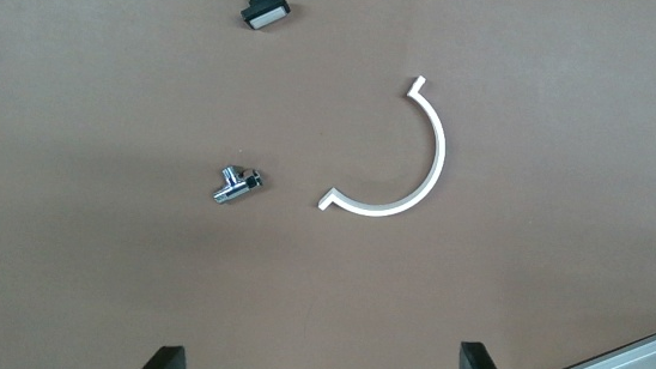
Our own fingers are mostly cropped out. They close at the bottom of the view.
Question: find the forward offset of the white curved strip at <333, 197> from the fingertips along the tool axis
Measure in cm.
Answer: Close to 39.3 centimeters.

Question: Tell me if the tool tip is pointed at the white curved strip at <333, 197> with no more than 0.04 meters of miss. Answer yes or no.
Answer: Yes

